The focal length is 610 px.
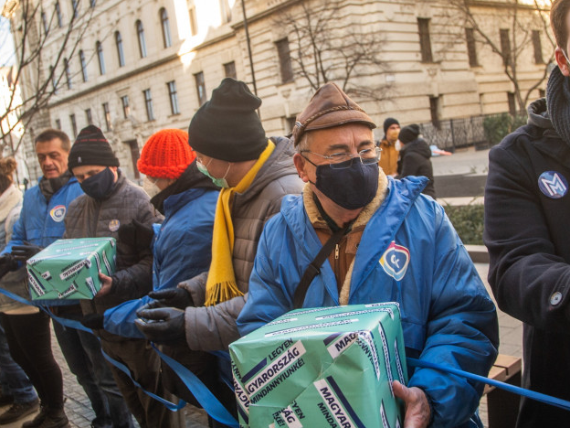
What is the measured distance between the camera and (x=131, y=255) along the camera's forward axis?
3.66 m

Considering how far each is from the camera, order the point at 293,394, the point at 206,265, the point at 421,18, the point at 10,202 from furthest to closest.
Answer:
the point at 421,18
the point at 10,202
the point at 206,265
the point at 293,394

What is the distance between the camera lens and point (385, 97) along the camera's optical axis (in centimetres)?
2760

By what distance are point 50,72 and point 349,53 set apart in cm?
1943

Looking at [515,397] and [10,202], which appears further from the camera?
[10,202]

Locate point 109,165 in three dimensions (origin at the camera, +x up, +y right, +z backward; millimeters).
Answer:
(297, -1084, -3906)

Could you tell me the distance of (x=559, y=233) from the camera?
1.57m

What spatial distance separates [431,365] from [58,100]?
178ft

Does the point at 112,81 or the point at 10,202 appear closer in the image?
the point at 10,202

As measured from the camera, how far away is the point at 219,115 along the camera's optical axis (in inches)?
114

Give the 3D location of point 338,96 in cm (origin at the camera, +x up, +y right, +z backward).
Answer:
(41, 19, -216)

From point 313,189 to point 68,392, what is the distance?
15.8 feet

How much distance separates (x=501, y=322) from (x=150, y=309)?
4378 mm

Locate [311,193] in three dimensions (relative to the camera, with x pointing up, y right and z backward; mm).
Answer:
(71, 97, -2145)

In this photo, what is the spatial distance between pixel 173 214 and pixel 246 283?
69 cm

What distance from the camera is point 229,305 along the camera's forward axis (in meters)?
2.54

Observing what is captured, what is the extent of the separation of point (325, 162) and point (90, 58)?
4704 cm

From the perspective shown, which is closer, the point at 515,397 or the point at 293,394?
the point at 293,394

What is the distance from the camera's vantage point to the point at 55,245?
3.72m

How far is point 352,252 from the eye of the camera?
2055mm

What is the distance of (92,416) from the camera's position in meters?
5.44

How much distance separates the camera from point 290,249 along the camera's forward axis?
2.10 meters

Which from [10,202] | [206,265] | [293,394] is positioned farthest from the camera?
[10,202]
